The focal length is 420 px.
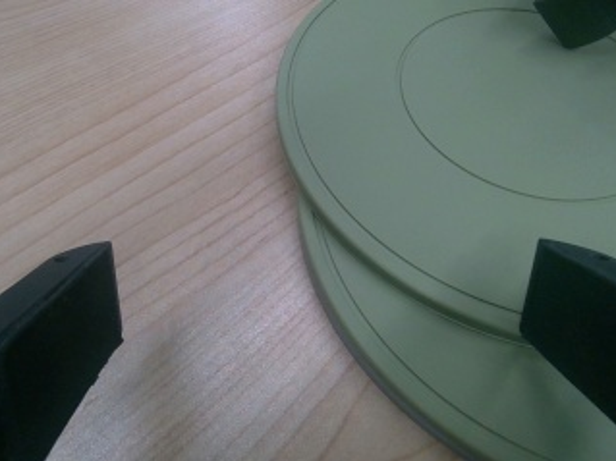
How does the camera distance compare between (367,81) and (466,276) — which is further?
(367,81)

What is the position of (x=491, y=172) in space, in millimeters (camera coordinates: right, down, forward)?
(53, -17, 127)

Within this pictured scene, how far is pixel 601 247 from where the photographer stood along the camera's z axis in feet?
0.339

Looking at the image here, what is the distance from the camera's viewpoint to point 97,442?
0.326 feet

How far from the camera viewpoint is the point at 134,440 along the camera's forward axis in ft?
0.328

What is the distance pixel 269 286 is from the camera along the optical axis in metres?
0.121

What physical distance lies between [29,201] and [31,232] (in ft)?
0.040

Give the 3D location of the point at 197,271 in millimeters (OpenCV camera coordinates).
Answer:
(-33, 12, 122)

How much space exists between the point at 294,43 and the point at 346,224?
7.1 cm

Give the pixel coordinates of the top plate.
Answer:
[491,126]

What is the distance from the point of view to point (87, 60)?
16.1 centimetres

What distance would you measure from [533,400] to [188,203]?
0.346ft

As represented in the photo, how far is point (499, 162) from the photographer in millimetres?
129

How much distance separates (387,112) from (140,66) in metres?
0.100

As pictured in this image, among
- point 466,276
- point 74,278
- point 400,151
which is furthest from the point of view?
point 400,151

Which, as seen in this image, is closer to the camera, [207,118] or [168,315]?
[168,315]

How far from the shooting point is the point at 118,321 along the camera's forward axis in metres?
0.083

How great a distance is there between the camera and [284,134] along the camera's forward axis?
13.1 cm
